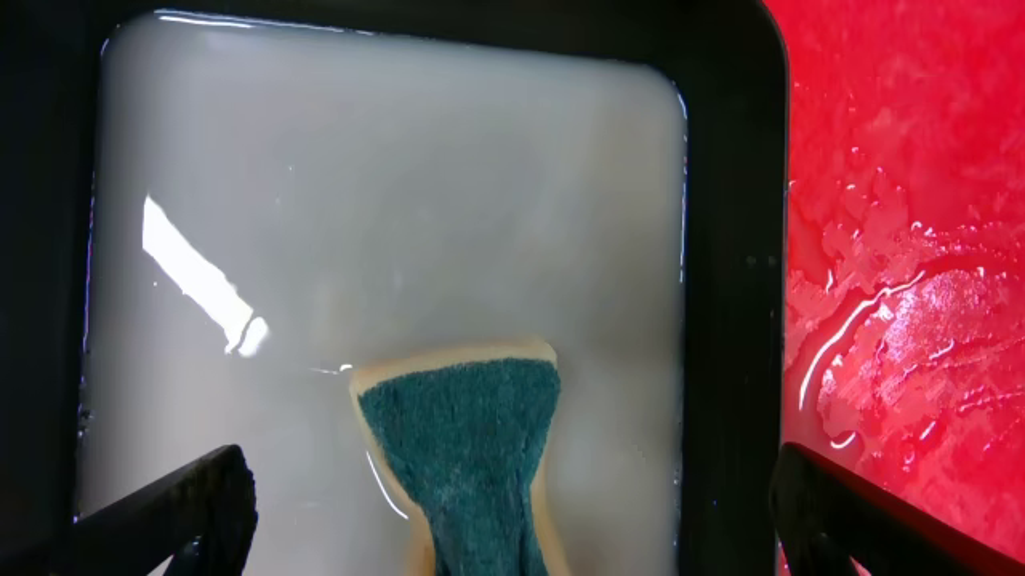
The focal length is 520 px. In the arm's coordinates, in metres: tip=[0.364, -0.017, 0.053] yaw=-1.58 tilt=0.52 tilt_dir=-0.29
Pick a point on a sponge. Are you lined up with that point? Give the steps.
Sponge: at (457, 402)
Where the gripper would land: (486, 427)
Error right in the picture ~ -0.008 m
Error up in the picture ~ 0.006 m
Picture right, in the arm's axes = (cos(yaw), sin(yaw)) = (cos(-1.58), sin(-1.58)) = (-0.009, -1.000)
Picture up, in the arm's axes = (-sin(yaw), cos(yaw)) = (1.000, -0.009)
Move = error right * picture right + error up * picture up = -0.008 * (-0.009, -1.000) + 0.006 * (1.000, -0.009) = (0.006, 0.008) m
Goal = tip + move = (0.364, -0.017) + (0.006, 0.008) = (0.370, -0.009) m
Distance to move = sqrt(0.006**2 + 0.008**2) = 0.010 m
Lined up (within 0.02 m)? 0.010 < 0.02, so yes
